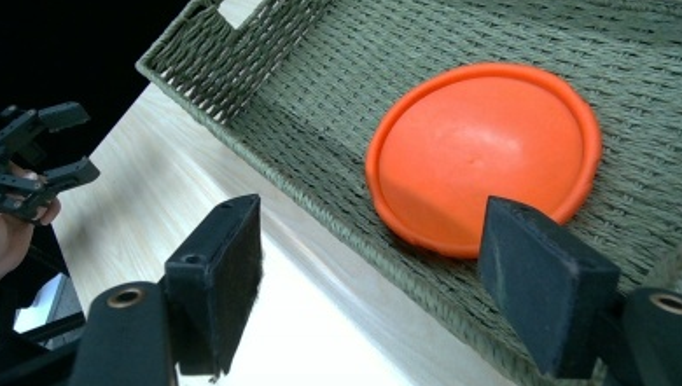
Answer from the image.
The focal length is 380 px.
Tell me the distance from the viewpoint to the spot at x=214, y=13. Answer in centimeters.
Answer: Approximately 34.4 cm
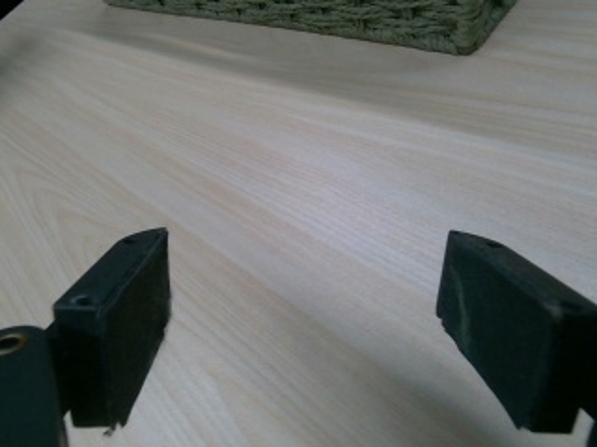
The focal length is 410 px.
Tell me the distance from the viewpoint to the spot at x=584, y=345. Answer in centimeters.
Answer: Approximately 6.8 cm
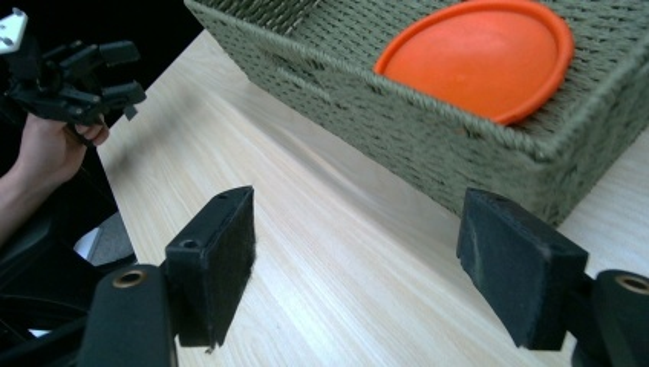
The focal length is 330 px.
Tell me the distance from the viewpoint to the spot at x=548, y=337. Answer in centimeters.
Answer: Approximately 7.1 cm
